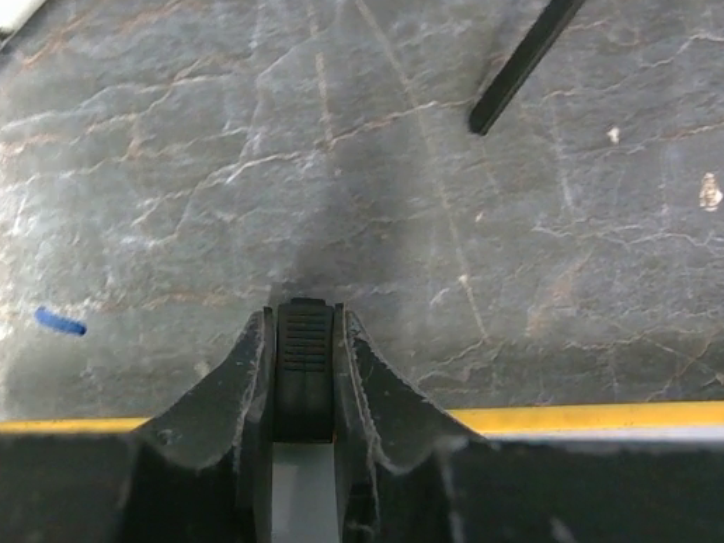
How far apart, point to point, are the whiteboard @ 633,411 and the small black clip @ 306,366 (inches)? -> 3.0 in
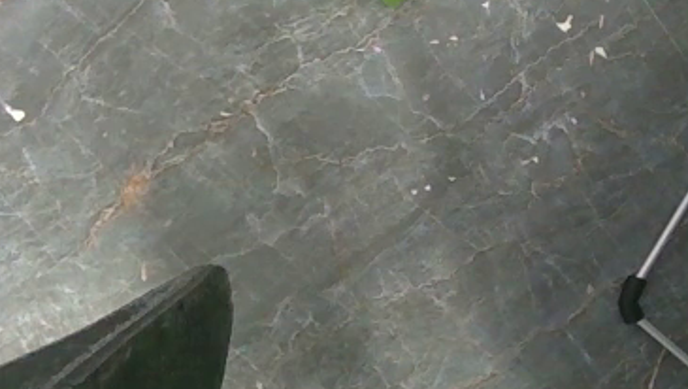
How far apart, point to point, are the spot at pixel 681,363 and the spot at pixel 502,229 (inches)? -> 5.1 in
